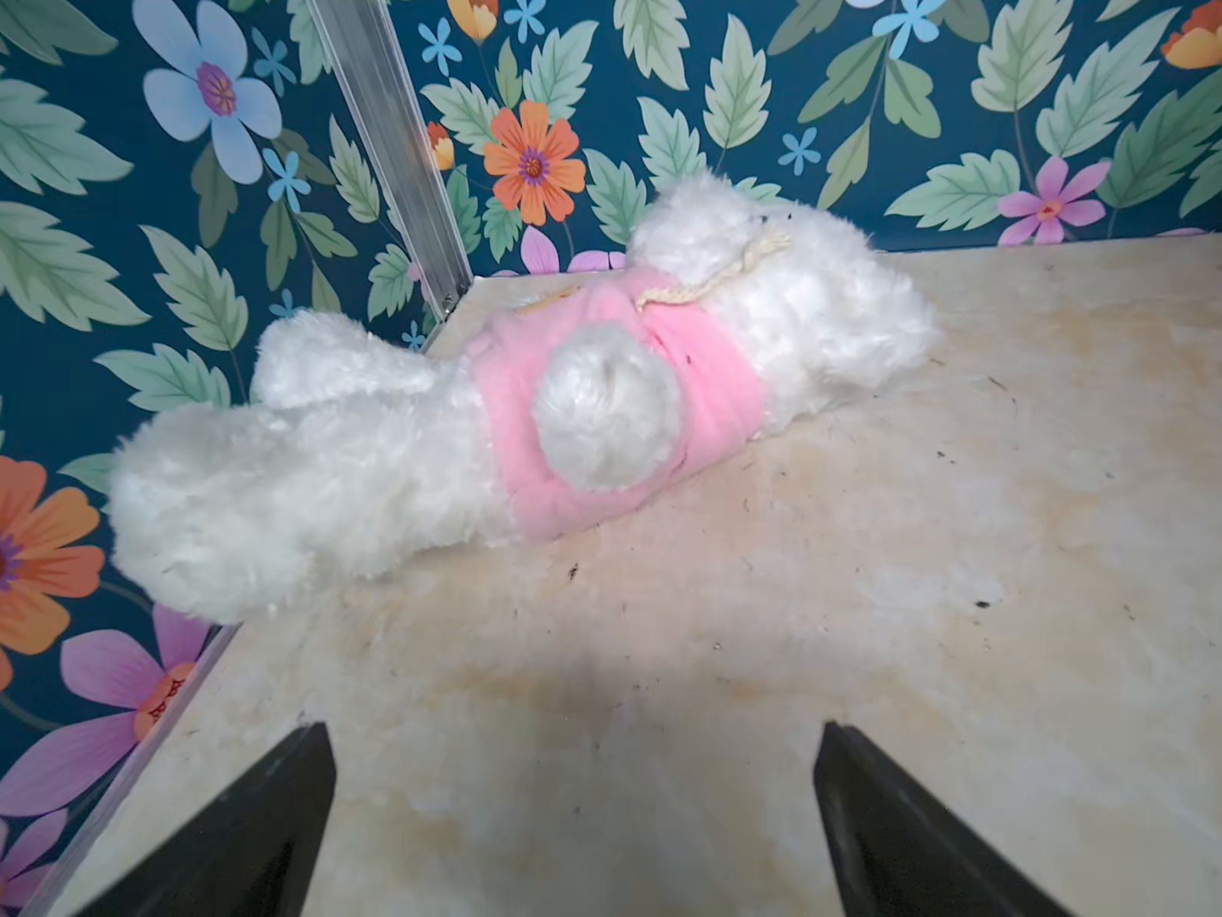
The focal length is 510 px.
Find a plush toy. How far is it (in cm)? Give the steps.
Location: (390, 453)
Edge pixels: (115, 534), (887, 266)
Span in pixels = √((887 - 115)² + (534 - 266)²) = 817 px
Actual span ≈ 30.5 cm
Distance = focal length × actual span / span in pixels = 510 × 30.5 / 817 = 19.0 cm
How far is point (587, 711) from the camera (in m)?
0.202
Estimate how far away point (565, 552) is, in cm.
25.4
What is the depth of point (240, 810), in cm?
7.2
